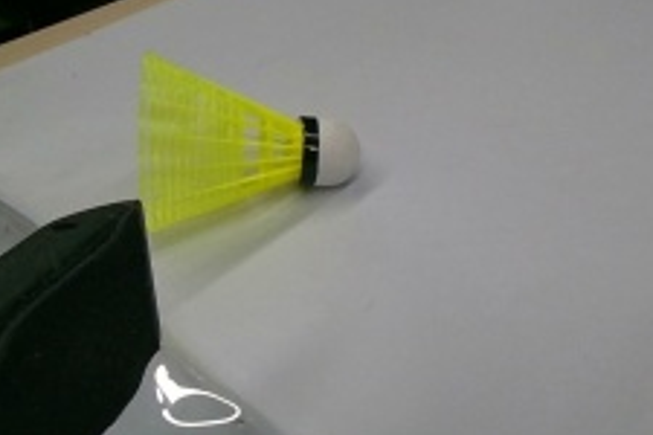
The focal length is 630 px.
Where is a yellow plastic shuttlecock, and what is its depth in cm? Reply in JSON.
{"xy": [227, 149], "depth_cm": 21.7}
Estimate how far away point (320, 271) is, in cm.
21.5
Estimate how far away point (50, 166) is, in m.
0.276
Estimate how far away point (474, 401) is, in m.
0.172
